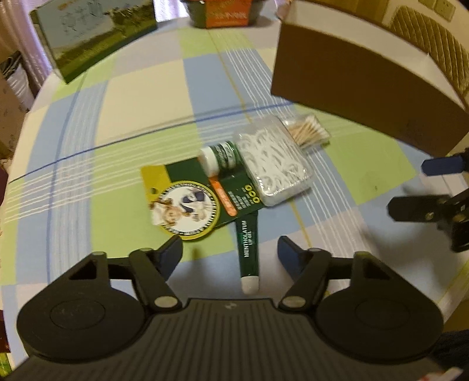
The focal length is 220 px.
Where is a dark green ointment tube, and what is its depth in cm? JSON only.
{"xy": [248, 252], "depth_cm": 19.0}
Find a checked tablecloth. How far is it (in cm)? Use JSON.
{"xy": [141, 97], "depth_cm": 30.1}
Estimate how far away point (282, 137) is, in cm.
21.7
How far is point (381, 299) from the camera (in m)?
0.052
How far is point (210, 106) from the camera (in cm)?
29.0
